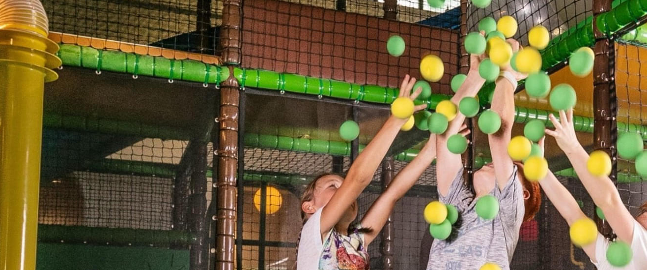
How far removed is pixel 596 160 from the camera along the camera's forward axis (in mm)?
2005

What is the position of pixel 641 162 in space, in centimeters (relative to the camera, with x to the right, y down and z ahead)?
(83, 7, 194)

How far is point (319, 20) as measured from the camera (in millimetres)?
3731

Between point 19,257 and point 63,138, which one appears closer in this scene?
point 19,257

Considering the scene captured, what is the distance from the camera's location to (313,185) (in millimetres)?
3017

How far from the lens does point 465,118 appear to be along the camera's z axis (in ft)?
9.32

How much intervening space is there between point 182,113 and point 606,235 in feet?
6.21

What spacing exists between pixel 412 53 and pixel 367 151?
121cm

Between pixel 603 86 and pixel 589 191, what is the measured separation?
503 millimetres

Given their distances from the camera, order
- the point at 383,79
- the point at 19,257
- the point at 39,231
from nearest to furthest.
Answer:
the point at 19,257 < the point at 39,231 < the point at 383,79

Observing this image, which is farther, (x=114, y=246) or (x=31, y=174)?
(x=114, y=246)

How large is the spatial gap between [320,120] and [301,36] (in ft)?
1.38

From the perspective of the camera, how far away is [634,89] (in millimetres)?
3321

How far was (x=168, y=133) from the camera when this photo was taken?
11.2 feet

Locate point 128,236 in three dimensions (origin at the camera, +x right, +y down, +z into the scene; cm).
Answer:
(-83, 43, 326)

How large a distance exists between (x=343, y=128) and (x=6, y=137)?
125 centimetres

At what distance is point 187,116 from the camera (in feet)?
11.2

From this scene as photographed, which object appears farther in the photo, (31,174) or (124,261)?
(124,261)

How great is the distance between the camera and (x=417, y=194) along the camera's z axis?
3.79 meters

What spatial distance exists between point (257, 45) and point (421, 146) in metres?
0.98

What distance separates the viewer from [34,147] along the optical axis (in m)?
2.66

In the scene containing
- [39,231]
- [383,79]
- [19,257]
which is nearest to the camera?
[19,257]

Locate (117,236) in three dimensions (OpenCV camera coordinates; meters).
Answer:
(-0.86, 0.42, 3.20)
